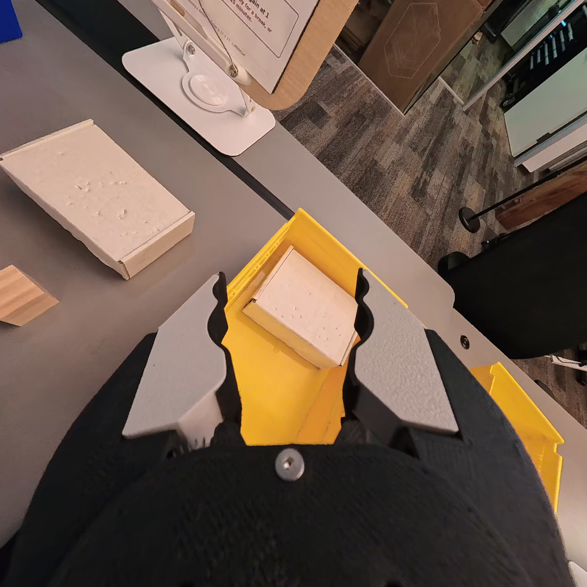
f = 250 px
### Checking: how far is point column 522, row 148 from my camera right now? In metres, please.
3.044 m

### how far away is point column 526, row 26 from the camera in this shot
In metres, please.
3.884 m

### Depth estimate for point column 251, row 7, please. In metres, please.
0.269 m

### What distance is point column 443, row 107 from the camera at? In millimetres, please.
2686 mm

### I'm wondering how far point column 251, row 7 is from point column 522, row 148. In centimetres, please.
425.9 cm

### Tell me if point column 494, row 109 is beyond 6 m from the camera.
No

